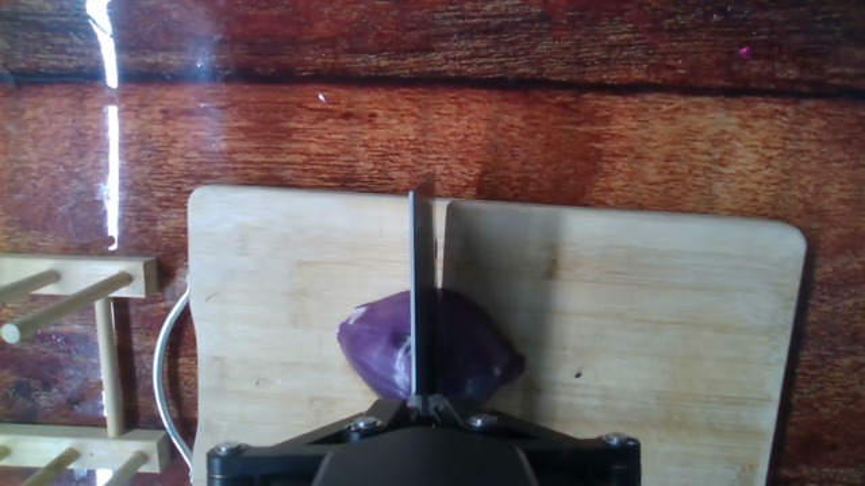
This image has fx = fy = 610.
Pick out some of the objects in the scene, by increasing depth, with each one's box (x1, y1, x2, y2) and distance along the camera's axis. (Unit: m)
purple onion: [338, 289, 524, 404], 0.301 m
wooden cutting board: [189, 186, 806, 486], 0.336 m
wooden rack: [0, 254, 170, 486], 0.353 m

